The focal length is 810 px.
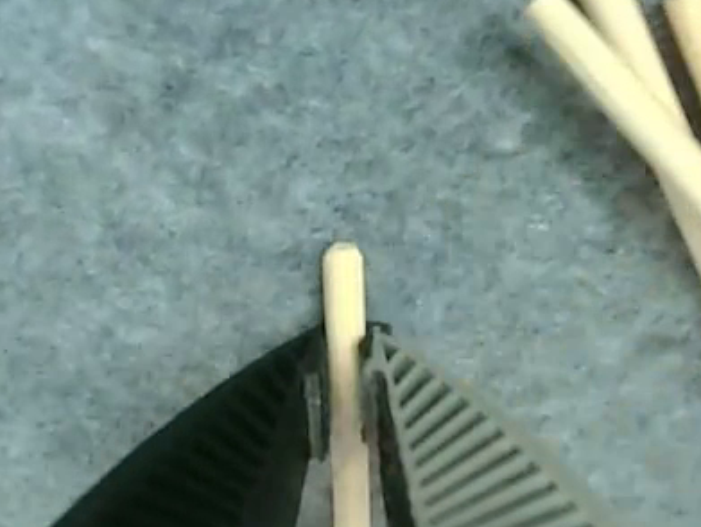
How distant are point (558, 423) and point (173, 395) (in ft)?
0.200

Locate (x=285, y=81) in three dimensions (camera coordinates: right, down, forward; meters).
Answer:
(-0.008, -0.023, 0.103)

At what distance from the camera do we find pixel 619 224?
0.360 ft

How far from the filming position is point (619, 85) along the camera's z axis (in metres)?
0.093

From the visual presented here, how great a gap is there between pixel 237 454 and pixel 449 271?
0.038 metres

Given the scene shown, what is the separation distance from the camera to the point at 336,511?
13.2cm

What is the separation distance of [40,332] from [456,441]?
6.7 centimetres

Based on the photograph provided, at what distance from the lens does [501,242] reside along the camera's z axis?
0.112 m

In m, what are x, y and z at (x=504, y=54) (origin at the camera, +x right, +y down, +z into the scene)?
(0.019, -0.026, 0.099)

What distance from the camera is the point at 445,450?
98mm

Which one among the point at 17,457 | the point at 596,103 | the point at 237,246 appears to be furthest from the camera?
the point at 17,457

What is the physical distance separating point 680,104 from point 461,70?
0.089 ft

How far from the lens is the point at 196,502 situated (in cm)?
9.4

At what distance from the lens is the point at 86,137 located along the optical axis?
0.108 metres

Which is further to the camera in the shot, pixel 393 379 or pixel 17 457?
pixel 17 457

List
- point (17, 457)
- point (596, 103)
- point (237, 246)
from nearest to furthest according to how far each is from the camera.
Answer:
point (596, 103), point (237, 246), point (17, 457)

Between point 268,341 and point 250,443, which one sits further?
point 268,341

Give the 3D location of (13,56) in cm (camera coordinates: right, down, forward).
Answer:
(-4.3, -2.7, 10.4)

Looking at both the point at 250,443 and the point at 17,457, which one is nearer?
the point at 250,443

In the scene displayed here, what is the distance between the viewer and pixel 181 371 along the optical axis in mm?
127

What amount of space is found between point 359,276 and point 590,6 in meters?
0.047

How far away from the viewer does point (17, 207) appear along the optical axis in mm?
115

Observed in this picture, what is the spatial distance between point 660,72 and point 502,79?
0.018 metres
